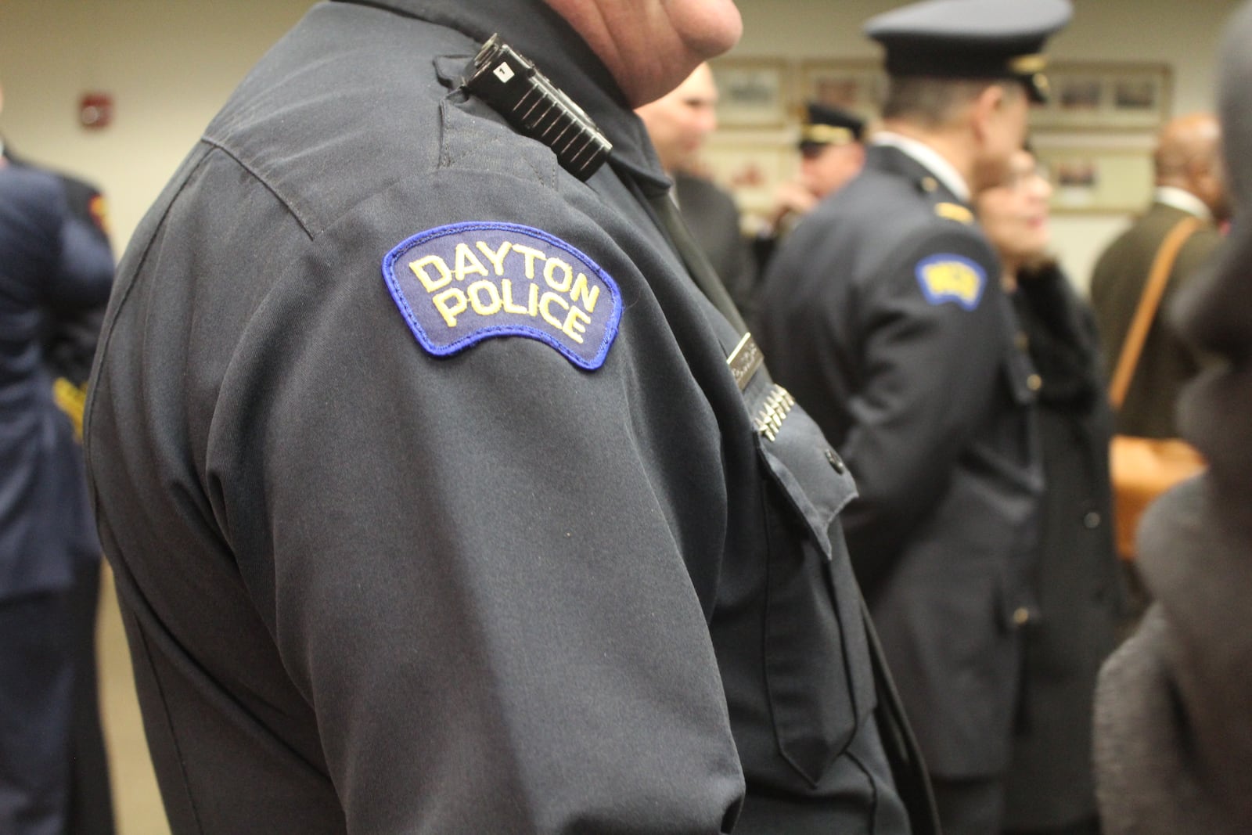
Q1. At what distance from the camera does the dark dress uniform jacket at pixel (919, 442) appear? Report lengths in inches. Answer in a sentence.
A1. Seen from the camera, the dark dress uniform jacket at pixel (919, 442) lies at a depth of 87 in.

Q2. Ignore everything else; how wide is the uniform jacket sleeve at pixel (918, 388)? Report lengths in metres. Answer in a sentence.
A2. The true width of the uniform jacket sleeve at pixel (918, 388) is 0.16 m.

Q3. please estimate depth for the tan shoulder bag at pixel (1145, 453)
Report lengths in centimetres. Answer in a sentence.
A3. The distance from the camera to the tan shoulder bag at pixel (1145, 453) is 288 cm.

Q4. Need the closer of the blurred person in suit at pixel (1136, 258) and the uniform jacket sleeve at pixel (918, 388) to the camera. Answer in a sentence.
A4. Of the blurred person in suit at pixel (1136, 258) and the uniform jacket sleeve at pixel (918, 388), the shallower in depth is the uniform jacket sleeve.

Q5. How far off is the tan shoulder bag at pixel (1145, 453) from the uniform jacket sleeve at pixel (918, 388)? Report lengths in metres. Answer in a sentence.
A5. The estimated distance from the tan shoulder bag at pixel (1145, 453) to the uniform jacket sleeve at pixel (918, 388) is 0.81 m.

